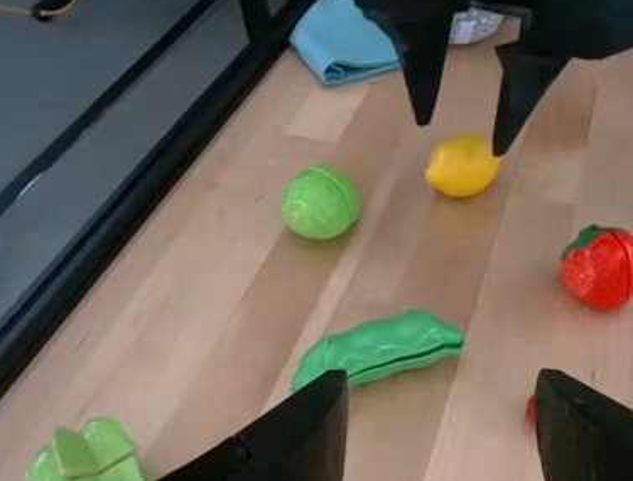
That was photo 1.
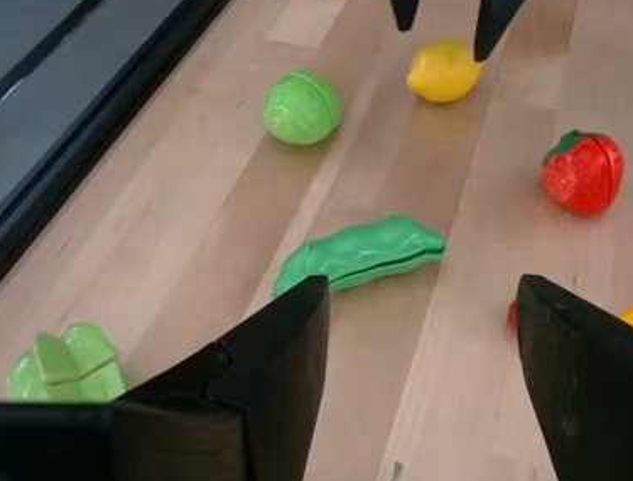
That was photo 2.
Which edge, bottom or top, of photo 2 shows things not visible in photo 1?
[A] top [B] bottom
B
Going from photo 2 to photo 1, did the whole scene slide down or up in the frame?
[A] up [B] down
B
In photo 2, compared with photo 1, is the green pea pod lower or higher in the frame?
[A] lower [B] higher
B
